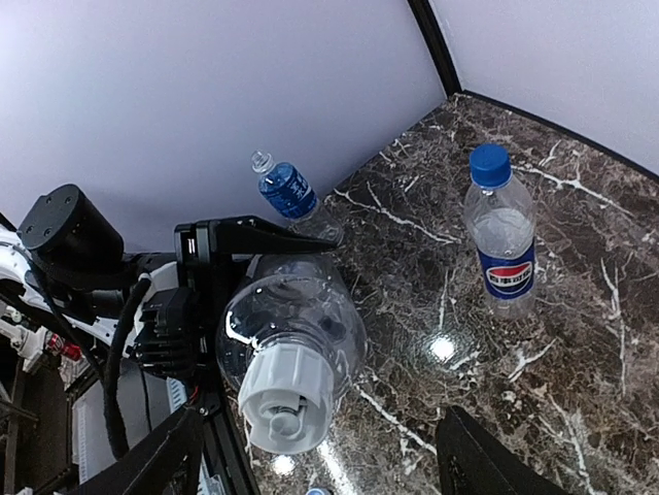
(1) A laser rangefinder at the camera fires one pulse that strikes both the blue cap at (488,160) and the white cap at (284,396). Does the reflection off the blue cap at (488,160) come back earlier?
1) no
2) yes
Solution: 1
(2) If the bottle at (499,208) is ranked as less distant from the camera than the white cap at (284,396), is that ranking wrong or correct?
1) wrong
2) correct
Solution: 1
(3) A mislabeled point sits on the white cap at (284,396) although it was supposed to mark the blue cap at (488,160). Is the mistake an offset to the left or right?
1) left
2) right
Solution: 1
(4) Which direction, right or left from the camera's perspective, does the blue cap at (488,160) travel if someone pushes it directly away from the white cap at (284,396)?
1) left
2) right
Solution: 2
